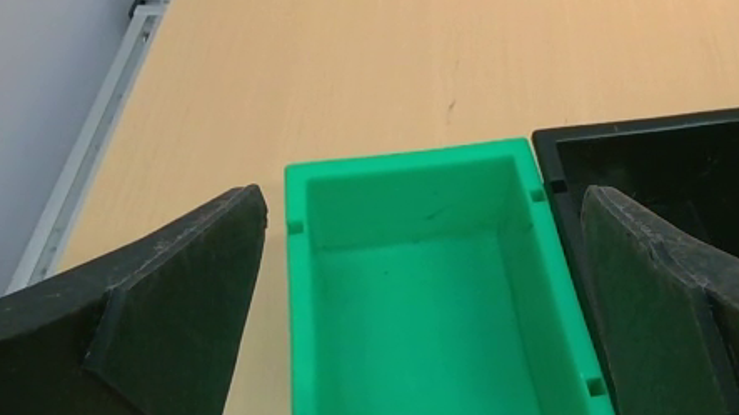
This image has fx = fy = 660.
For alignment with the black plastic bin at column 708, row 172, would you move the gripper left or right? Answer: Right
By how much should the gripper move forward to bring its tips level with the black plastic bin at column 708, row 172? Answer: 0.123 m
